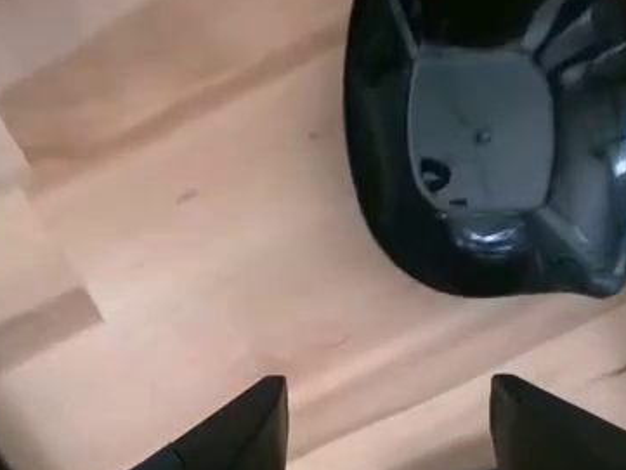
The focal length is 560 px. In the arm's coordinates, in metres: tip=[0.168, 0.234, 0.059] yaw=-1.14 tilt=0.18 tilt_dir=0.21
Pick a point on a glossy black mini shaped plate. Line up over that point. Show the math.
Glossy black mini shaped plate: at (482, 233)
Going straight down, the gripper lands at: (367, 331)
Error right in the picture ~ 0.030 m
Error up in the picture ~ 0.030 m
Picture right, in the arm's axes = (cos(yaw), sin(yaw)) = (cos(-1.14), sin(-1.14)) = (0.418, -0.909)
Picture up, in the arm's axes = (-sin(yaw), cos(yaw)) = (0.909, 0.418)
Move = error right * picture right + error up * picture up = 0.030 * (0.418, -0.909) + 0.030 * (0.909, 0.418) = (0.040, -0.015) m
Goal = tip + move = (0.168, 0.234) + (0.040, -0.015) = (0.208, 0.219) m
Distance to move = sqrt(0.040**2 + (-0.015)**2) = 0.043 m
Lined up already (within 0.02 m)? 0.043 >= 0.02, so no
